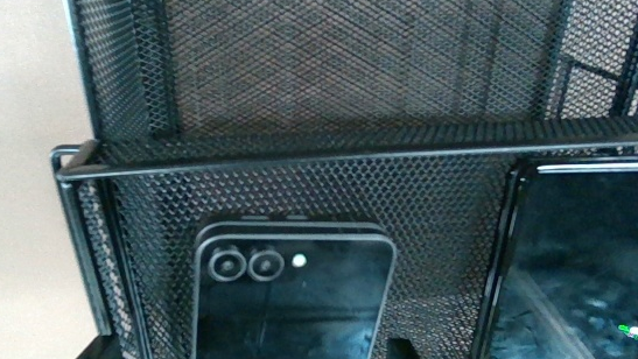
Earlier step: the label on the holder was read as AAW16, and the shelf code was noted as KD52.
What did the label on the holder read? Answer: AAW16
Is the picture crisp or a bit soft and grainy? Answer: A bit soft and grainy
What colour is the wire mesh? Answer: Black
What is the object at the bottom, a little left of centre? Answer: A phone, seen from the back
Is the spot near (577,288) left or right of the robot hand? Answer: right
